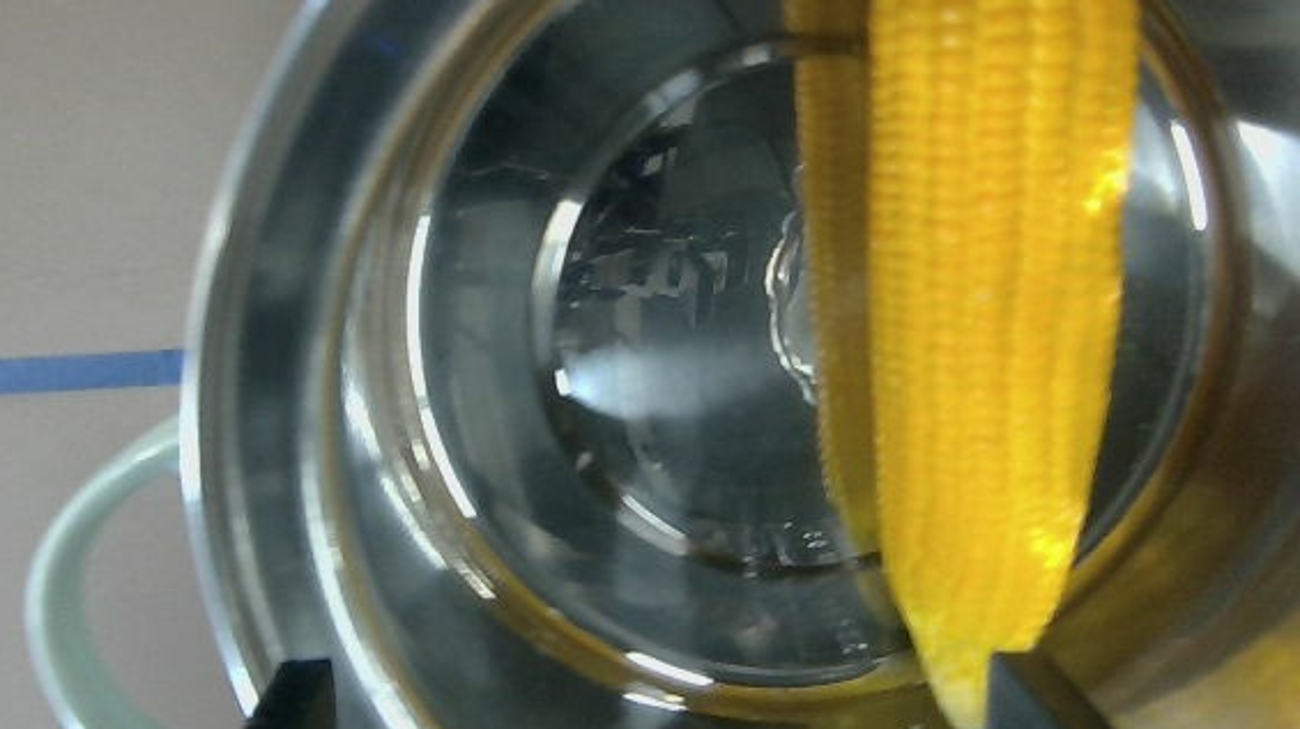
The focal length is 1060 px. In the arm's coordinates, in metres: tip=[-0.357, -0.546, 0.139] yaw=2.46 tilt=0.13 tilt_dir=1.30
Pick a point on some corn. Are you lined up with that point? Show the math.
Corn: pixel (1006, 40)
Where the gripper would land: (596, 429)
Offset right in the picture ~ 0.068 m
Offset up in the picture ~ 0.094 m
Picture right, in the arm's axes = (cos(yaw), sin(yaw)) = (cos(2.46), sin(2.46)) = (-0.777, 0.630)
Picture up, in the arm's axes = (-sin(yaw), cos(yaw)) = (-0.630, -0.777)
Move = offset right * picture right + offset up * picture up = 0.068 * (-0.777, 0.630) + 0.094 * (-0.630, -0.777) = (-0.112, -0.030) m
Target = tip + move = (-0.357, -0.546) + (-0.112, -0.030) = (-0.469, -0.576) m
Length of the move = sqrt((-0.112)**2 + (-0.030)**2) = 0.116 m
Lined up (within 0.02 m)? 0.116 >= 0.02, so no
